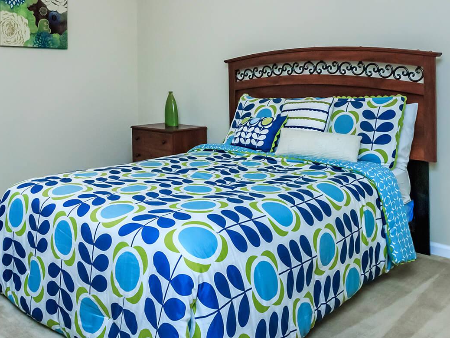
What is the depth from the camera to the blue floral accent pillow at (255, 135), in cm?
317.0
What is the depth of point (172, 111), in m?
4.211
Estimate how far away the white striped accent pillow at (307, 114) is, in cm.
309.0
